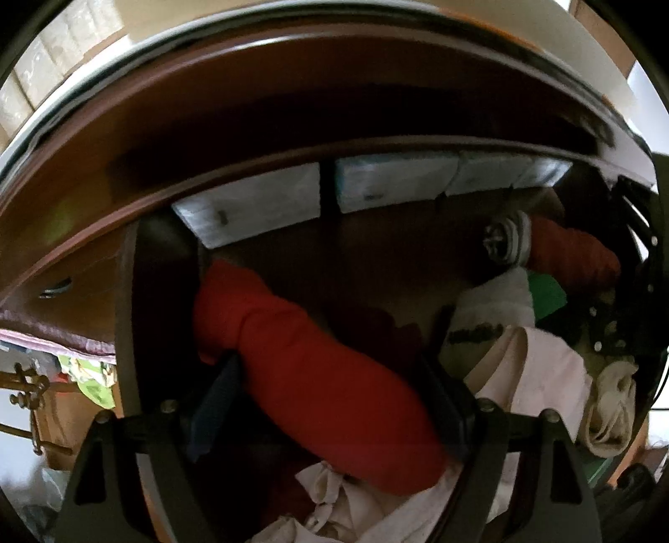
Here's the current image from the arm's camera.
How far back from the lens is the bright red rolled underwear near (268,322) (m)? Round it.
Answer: ~0.11 metres
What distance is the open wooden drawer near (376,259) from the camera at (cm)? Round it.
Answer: ~18 centimetres
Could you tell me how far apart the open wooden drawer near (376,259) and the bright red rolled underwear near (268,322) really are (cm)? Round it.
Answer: ~10 centimetres
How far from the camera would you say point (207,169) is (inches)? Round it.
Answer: ~3 inches
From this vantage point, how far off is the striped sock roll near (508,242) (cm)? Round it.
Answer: ~15 centimetres
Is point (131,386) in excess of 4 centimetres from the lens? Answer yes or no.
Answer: yes
